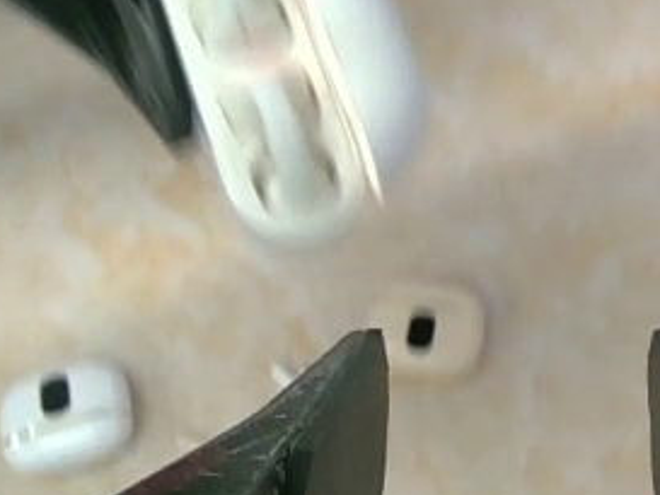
If I'm looking through this camera, how far away is the spot at pixel [496, 259]? (Unit: millimeters) Roughly is fine.
=> Maybe 509 millimeters.
Is the spot at pixel [255, 73] more distant from the camera than 70 millimeters?
=> yes
I'd like the distance from the camera to the spot at pixel [617, 47]. (Unit: millimeters) Roughly is fine.
=> Around 558 millimeters.
Depth estimate for the spot at pixel [455, 416], please. (Unit: millimeters) Roughly is fine.
=> Roughly 475 millimeters.
What's the camera's distance to the spot at pixel [458, 433]? (Unit: millimeters) Roughly is fine.
=> The spot at pixel [458, 433] sits about 472 millimeters away.
What's the camera depth reading for the spot at pixel [600, 189]? (Unit: millimeters) Roughly is fine.
=> Estimated at 518 millimeters.
Length of the straight line joining the spot at pixel [504, 102] and the spot at pixel [455, 416]? (Unit: millimeters) Roughly is fine.
=> Roughly 175 millimeters in a straight line.
How far into the scene is the spot at pixel [504, 102], counting from the camera? (Unit: millimeters) Roughly is fine.
=> Around 550 millimeters.
